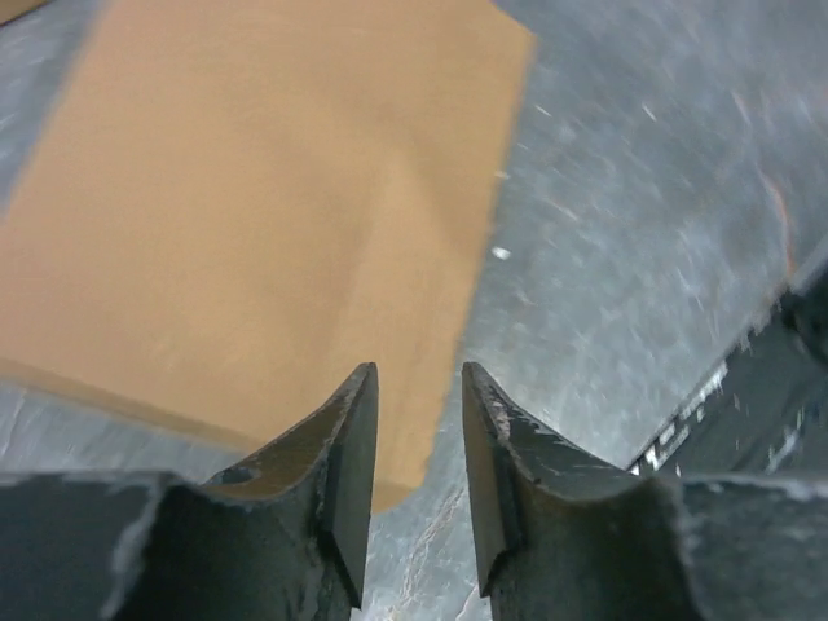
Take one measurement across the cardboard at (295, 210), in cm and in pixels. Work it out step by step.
Physical size ≈ 21.9 cm
Edges: (43, 138), (479, 264)
Apparent size = √((479 - 43)² + (264 - 138)²) = 454 px
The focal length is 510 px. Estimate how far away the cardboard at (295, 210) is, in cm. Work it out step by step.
Depth = focal length × physical size / apparent size = 510 × 21.9 / 454 = 24.6 cm
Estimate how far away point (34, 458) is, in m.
0.279
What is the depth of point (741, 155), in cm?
36.0
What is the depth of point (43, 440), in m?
0.281
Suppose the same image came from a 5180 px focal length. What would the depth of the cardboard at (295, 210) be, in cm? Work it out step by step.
Depth = focal length × physical size / apparent size = 5180 × 21.9 / 454 = 249.9 cm
